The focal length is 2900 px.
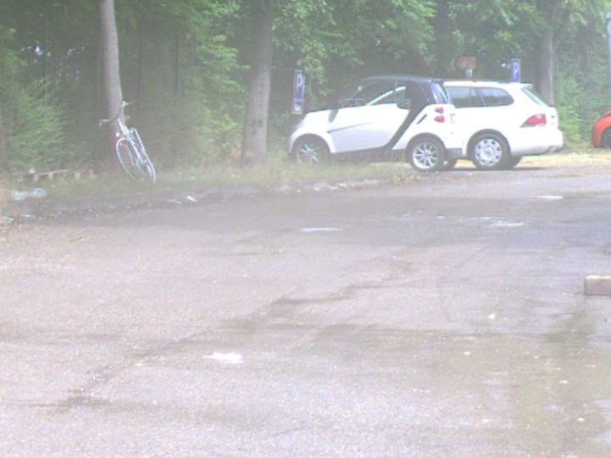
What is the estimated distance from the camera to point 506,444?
44.6ft

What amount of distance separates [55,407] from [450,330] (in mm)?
5069

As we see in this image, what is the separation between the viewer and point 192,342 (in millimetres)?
18461

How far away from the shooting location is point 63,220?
30.1 m

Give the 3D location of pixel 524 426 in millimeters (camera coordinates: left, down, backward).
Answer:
(-1071, 957, -14177)

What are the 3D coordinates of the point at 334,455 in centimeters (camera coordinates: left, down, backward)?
(-13, 100, -1295)

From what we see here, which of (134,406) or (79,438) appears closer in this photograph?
(79,438)

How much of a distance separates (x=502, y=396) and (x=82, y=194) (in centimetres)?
1628

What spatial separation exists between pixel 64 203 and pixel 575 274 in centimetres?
834

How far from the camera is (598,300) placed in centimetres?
2121

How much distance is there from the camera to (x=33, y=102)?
3328 centimetres

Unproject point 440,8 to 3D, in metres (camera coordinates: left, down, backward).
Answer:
(-2.38, -3.86, -51.25)

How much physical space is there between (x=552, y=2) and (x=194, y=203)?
30.4 m

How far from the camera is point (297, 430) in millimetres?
13845

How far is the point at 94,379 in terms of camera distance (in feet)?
52.4

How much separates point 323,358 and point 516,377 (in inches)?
55.0

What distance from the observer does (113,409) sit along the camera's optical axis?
48.5ft

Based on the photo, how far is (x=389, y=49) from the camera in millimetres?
53817

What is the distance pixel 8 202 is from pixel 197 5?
16868 mm
